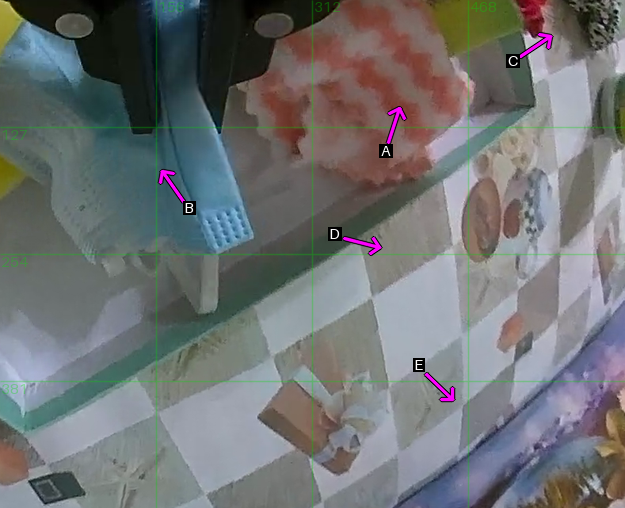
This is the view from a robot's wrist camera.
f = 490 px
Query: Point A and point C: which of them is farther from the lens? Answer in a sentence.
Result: Between point A and point C, the more distant from the lens is point C.
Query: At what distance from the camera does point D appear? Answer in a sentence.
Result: Looking through the camera, point D is about 248 mm away.
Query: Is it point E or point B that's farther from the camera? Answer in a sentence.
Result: Given point E and point B, the farther one from the lens is point E.
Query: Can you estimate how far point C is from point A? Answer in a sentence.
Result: Point C lies at a distance from point A of about 198 mm.
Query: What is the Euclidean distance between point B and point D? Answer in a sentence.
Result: distance from point B to point D is roughly 151 mm
